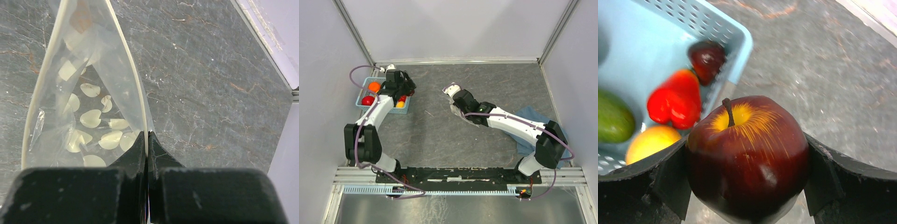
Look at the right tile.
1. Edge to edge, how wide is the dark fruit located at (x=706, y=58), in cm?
approx. 4.6cm
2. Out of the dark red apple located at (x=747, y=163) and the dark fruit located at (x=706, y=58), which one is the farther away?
the dark fruit
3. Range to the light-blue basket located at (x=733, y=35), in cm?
approx. 22.2cm
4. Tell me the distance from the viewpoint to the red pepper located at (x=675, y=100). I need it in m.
approx. 0.205m
